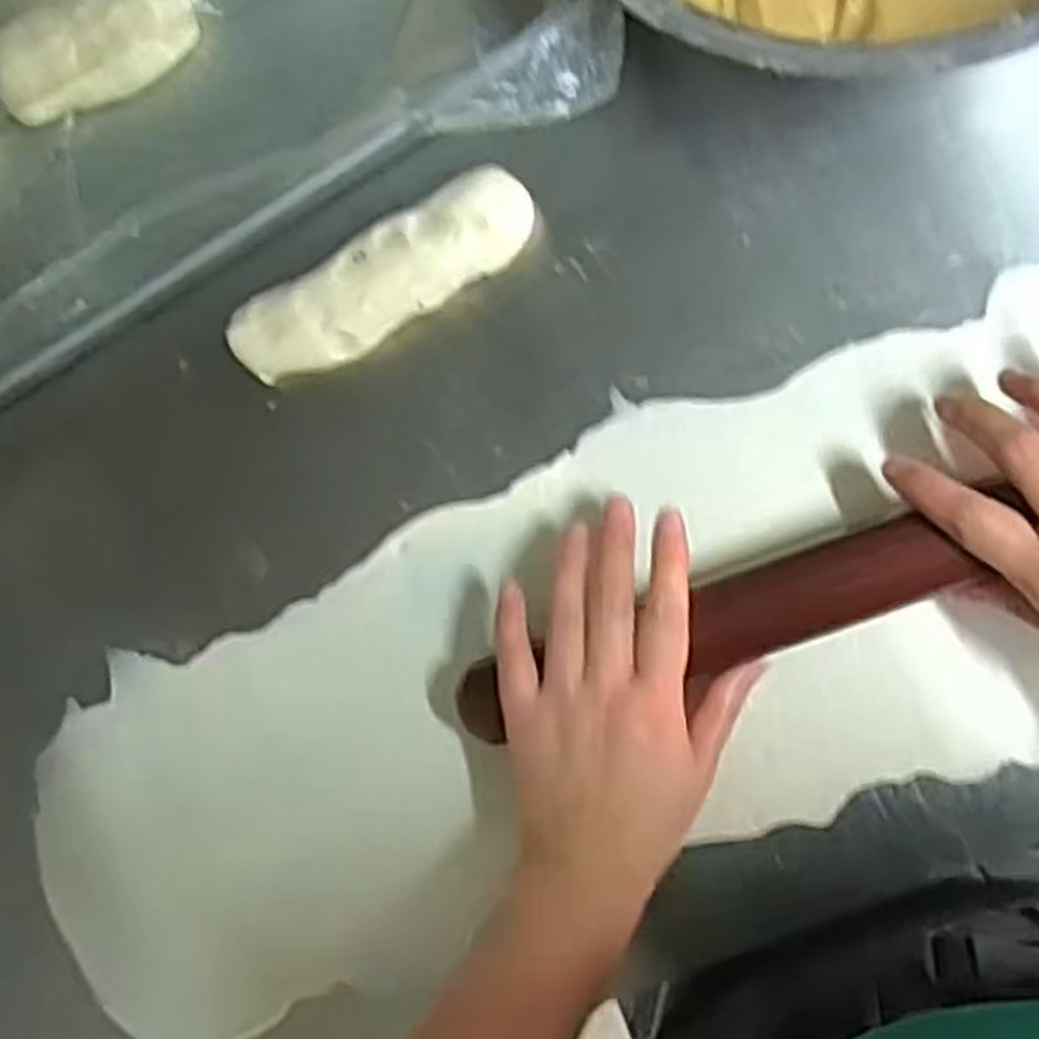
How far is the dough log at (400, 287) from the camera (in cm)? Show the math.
Edge pixels: (242, 366), (529, 195)
Real size ≈ 16.2 cm
Size in the image = √((529 - 242)² + (366 - 195)²) = 334 px
Focal length ≈ 1040 px
Distance from the camera = focal length · real size / size in the image = 1040 · 16.2 / 334 = 50.4 cm
